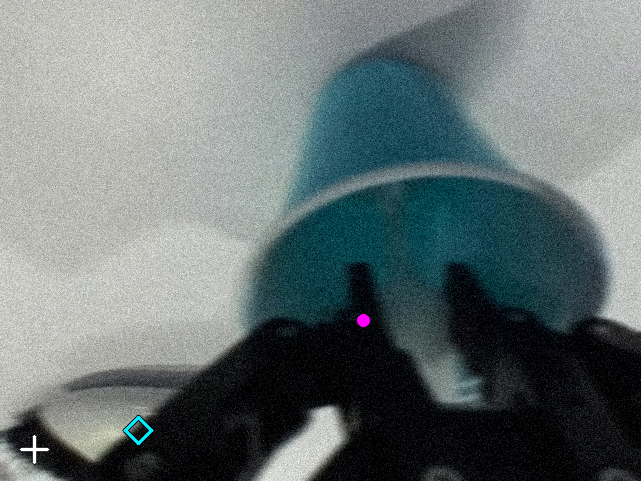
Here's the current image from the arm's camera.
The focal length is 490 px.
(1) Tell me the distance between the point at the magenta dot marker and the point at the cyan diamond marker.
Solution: Around 5.9 cm.
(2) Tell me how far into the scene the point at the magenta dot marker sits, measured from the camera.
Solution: Around 12.5 cm.
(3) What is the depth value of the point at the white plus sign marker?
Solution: Around 34.8 cm.
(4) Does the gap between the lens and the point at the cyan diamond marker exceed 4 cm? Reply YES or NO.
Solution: YES.
